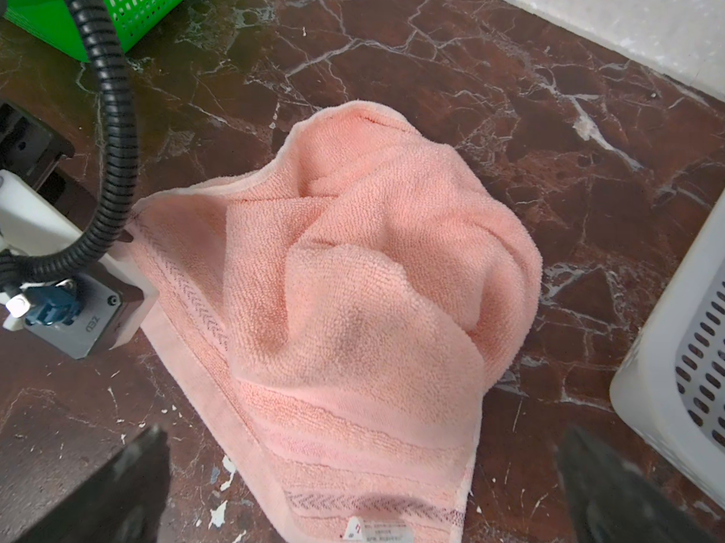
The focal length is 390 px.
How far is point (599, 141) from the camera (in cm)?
34.1
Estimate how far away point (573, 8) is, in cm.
41.5
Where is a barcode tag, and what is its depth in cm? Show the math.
Position in the image: (387, 535)
Endpoints: (362, 539), (413, 536)
Size in pixels = √((413 − 362)² + (539 − 536)²) = 51 px
True size ≈ 2.9 cm
Depth = focal length × true size / size in pixels = 390 × 2.9 / 51 = 22.2 cm
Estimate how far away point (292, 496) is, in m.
0.227
